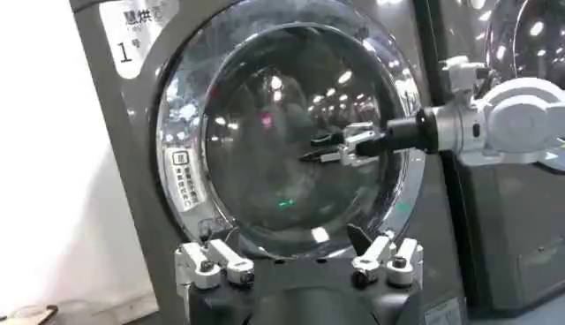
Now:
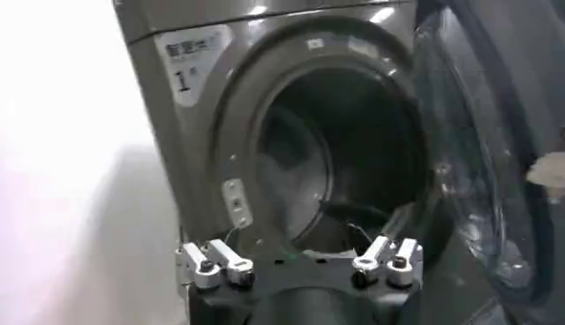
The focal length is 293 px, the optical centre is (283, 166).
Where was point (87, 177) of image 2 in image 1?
[82, 141]
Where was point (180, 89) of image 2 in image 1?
[122, 60]
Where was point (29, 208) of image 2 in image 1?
[28, 166]
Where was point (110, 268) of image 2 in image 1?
[102, 226]
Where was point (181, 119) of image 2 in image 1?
[123, 91]
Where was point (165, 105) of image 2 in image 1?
[108, 76]
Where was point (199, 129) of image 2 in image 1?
[141, 101]
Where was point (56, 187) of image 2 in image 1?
[53, 148]
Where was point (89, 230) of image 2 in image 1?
[83, 190]
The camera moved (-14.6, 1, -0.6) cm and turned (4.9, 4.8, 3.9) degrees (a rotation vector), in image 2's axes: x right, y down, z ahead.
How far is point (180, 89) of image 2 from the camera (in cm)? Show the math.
Match in image 1: (122, 60)
Lens distortion: small
Without the rotation = (122, 60) rotated by (-4.9, -4.8, -3.9) degrees = (87, 95)
Disparity in x = 87 - 180 = -93 px
Pixels from centre = 87 - 283 = -196 px
Depth = (focal length × move right - pixels from centre × move ahead) / disparity = (293 × (-14.6) - (-196) × (-0.6)) / (-93) = (-4277.8 - 117.6) / (-93) = -4395.4 / (-93) = 47.3 cm
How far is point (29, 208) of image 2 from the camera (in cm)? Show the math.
Match in image 1: (28, 166)
Lens distortion: small
Without the rotation = (28, 166) rotated by (-4.9, -4.8, -3.9) degrees = (-19, 212)
Disparity in x = -19 - 29 = -48 px
Pixels from centre = -19 - 283 = -302 px
Depth = (focal length × move right - pixels from centre × move ahead) / disparity = (293 × (-14.6) - (-302) × (-0.6)) / (-48) = (-4277.8 - 181.2) / (-48) = -4459 / (-48) = 92.9 cm
